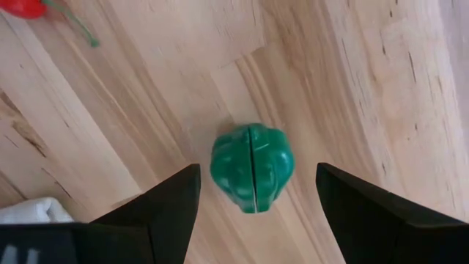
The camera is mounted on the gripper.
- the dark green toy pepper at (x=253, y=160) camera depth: 0.126 m
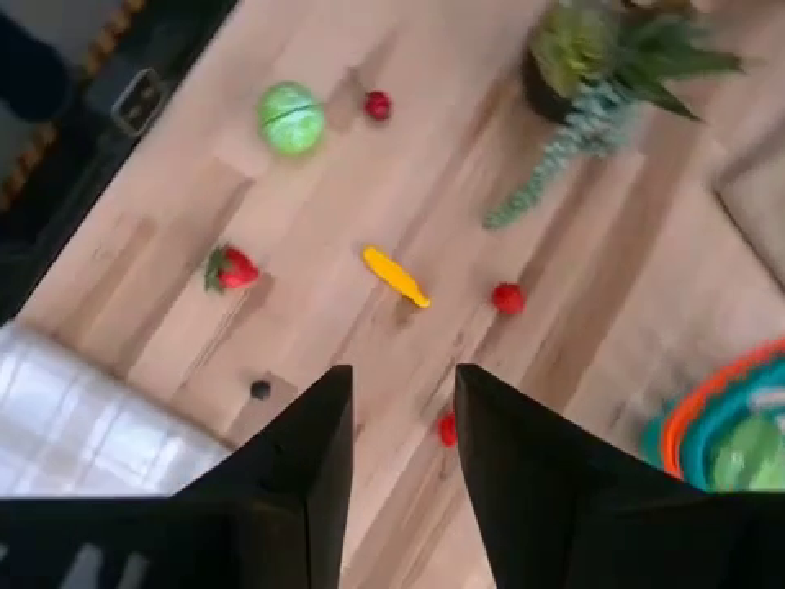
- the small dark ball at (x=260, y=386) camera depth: 0.401 m
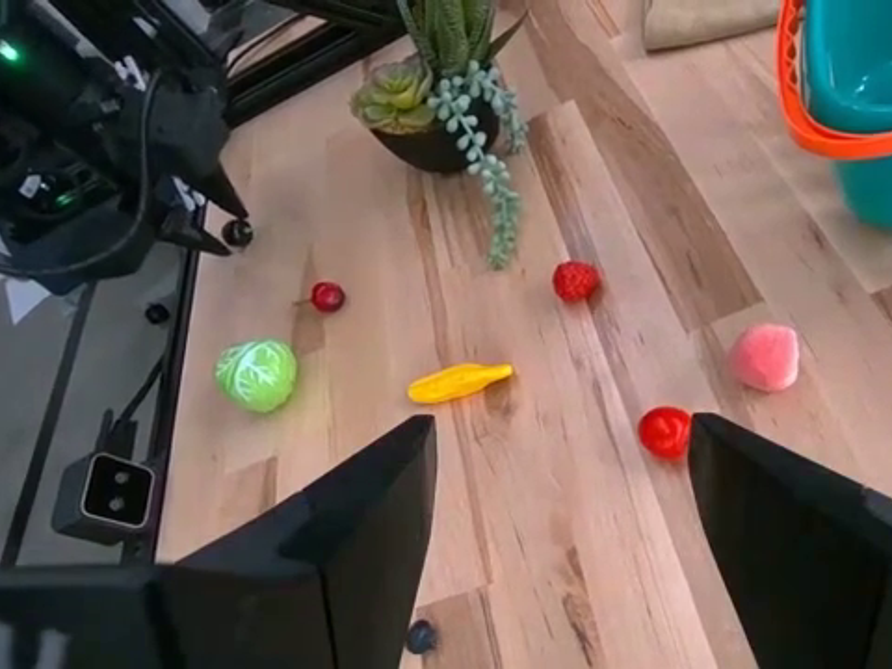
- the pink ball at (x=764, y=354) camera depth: 0.272 m
